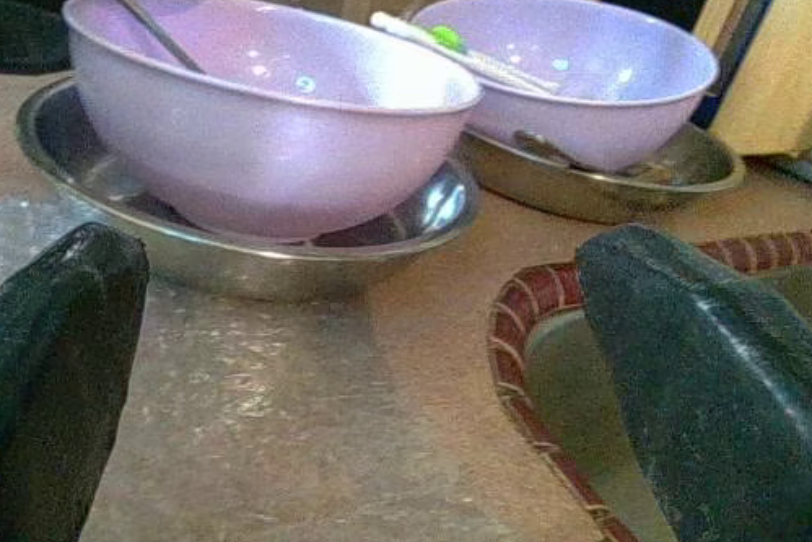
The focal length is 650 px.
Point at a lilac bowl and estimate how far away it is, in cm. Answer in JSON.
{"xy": [318, 119], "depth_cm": 17.4}
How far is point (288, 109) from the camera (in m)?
0.172
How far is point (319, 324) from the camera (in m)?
0.204
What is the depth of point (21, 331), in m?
0.065
